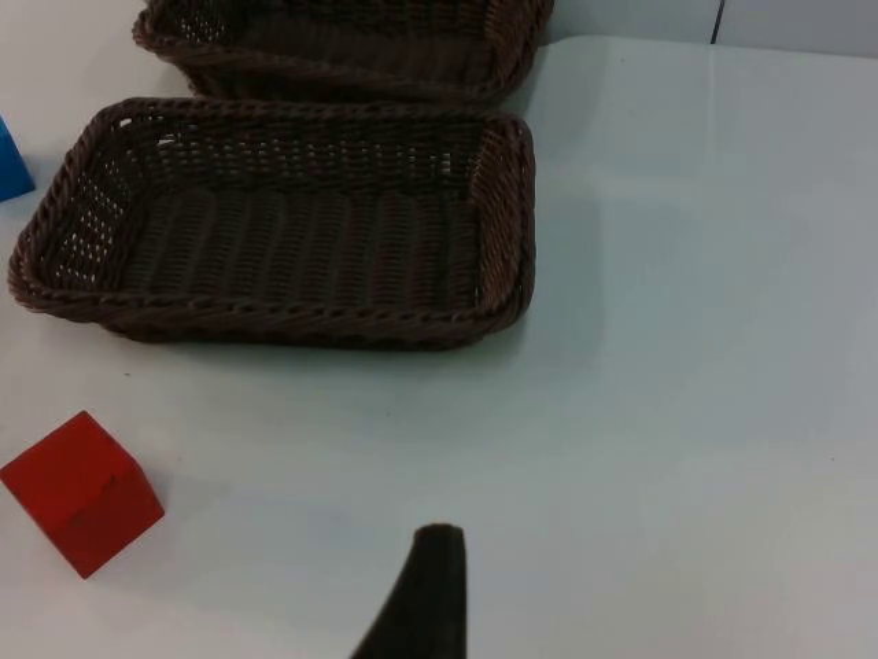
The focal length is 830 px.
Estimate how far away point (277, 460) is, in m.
0.458
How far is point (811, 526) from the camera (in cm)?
42.4
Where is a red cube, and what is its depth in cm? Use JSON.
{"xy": [84, 490], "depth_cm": 39.5}
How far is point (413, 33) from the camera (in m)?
0.710
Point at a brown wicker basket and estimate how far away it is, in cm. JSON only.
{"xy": [224, 220], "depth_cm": 56.5}
